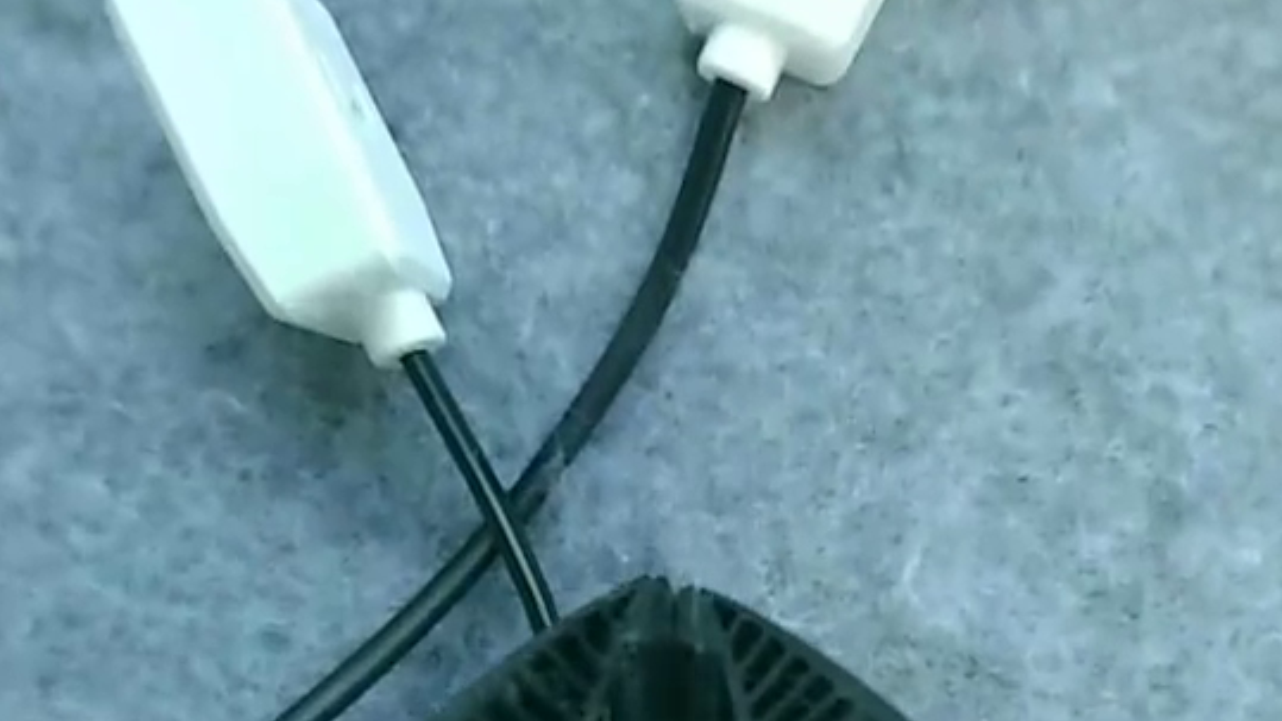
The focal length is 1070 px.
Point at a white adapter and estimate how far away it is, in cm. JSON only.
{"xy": [281, 141], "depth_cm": 13.1}
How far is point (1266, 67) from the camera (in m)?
0.167
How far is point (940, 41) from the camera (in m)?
0.167
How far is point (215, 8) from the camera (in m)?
0.132
